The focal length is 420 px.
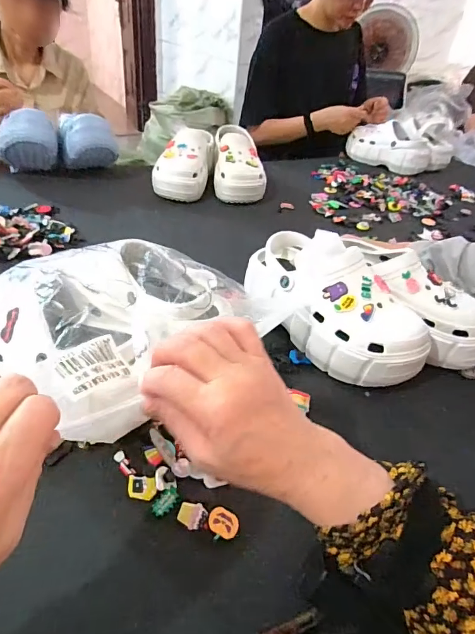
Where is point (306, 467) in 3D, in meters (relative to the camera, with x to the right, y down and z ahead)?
(0.043, 0.095, 0.262)

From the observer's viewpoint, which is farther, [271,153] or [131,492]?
[271,153]

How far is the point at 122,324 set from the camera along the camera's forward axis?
362 mm

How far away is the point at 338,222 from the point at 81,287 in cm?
65.8

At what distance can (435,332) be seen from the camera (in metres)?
0.51

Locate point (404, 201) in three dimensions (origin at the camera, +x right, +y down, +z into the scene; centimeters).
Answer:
(41.2, -28.6, 103.5)

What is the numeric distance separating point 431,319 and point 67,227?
1.935ft

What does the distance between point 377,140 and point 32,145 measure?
94.5 cm

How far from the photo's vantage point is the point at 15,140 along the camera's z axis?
856 millimetres

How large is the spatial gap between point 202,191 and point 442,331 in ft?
1.98

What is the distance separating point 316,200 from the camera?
98.5 centimetres

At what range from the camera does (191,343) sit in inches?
10.71

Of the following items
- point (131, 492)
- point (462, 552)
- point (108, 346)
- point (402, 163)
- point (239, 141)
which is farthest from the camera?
point (402, 163)

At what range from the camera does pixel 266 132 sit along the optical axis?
1.38 metres

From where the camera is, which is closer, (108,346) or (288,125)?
(108,346)

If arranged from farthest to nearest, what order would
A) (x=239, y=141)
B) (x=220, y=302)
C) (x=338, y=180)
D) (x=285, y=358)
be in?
(x=338, y=180) → (x=239, y=141) → (x=285, y=358) → (x=220, y=302)

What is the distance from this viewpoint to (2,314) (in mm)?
397

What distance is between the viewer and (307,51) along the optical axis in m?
1.31

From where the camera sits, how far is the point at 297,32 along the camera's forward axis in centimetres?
128.8

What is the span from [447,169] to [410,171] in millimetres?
192

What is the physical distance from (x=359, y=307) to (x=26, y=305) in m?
0.35

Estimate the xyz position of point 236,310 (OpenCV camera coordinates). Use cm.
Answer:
(-0.1, -0.7, 46.9)

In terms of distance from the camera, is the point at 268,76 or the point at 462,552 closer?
the point at 462,552
